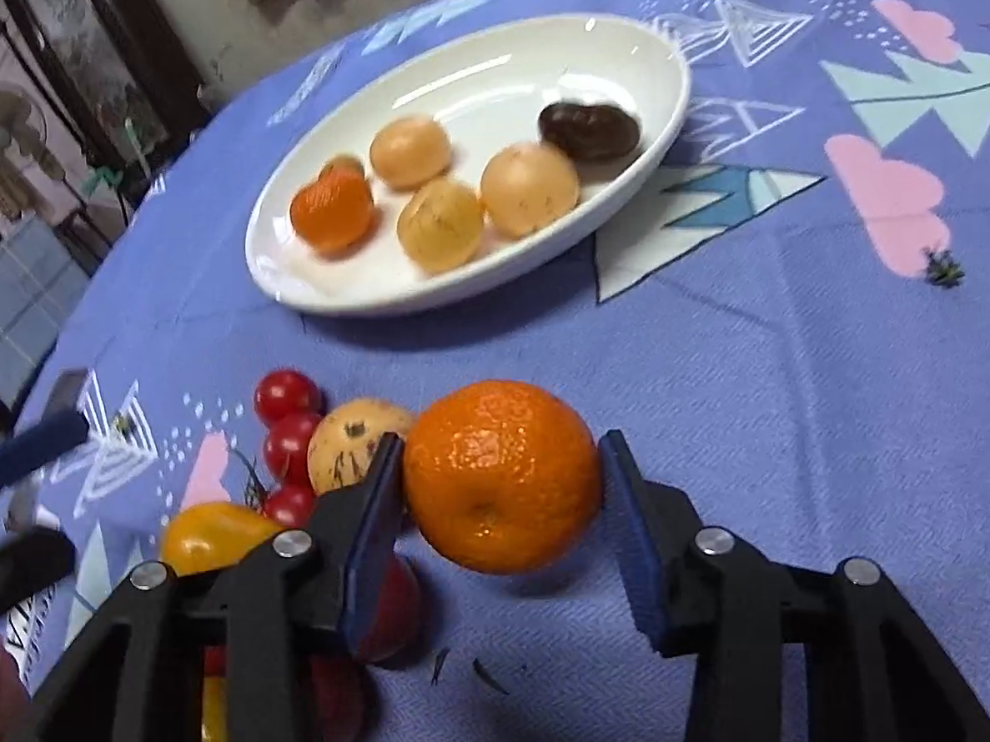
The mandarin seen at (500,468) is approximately 4.3 cm in width.
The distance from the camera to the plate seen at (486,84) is 32.2 cm.
